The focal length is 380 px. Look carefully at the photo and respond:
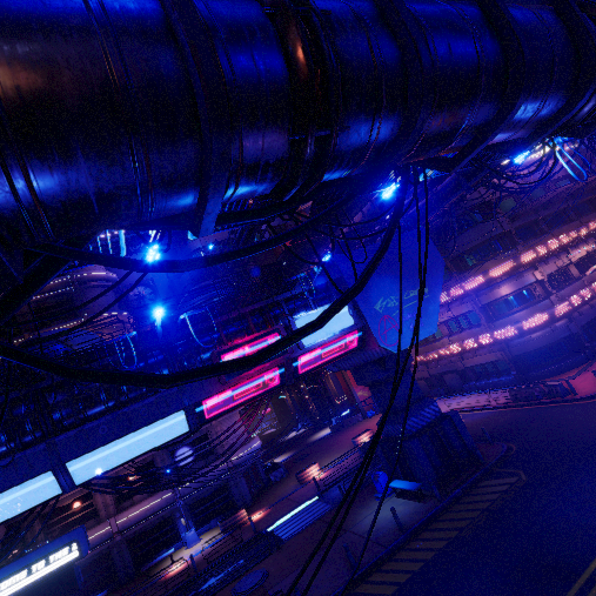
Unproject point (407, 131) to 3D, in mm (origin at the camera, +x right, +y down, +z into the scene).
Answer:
(1010, -1558, 3448)

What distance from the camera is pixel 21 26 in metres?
1.97

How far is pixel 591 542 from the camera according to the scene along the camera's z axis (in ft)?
43.2

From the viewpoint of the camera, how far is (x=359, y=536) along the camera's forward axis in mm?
20115

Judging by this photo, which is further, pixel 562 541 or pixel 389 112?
pixel 562 541

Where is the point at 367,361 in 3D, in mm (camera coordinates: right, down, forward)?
(4087, 3708, 22890)

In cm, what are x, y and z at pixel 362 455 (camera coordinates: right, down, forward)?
(532, 1302, 3248)

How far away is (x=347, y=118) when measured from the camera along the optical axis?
3.20 meters

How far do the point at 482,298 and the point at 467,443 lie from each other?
14.3 metres

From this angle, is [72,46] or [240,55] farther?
[240,55]

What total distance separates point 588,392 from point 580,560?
49.7ft

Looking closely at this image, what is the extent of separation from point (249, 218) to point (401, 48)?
85.9 inches

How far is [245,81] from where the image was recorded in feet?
8.54

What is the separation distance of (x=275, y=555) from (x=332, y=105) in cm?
2537

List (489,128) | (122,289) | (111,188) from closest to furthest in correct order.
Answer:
(111,188) < (489,128) < (122,289)

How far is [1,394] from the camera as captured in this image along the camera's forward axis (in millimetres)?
13640

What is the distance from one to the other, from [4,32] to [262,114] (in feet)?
5.20

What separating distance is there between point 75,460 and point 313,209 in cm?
2136

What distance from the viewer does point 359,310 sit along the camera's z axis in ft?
68.0

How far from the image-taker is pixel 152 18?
233 cm

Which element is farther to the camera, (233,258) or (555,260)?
(555,260)

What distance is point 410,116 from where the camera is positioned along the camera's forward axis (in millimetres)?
3366

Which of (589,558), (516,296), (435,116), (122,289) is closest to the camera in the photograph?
(435,116)
